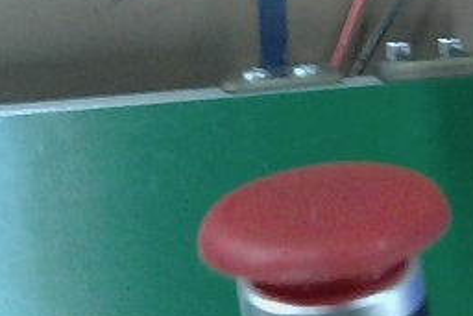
the red button major axis length: 0.043 m
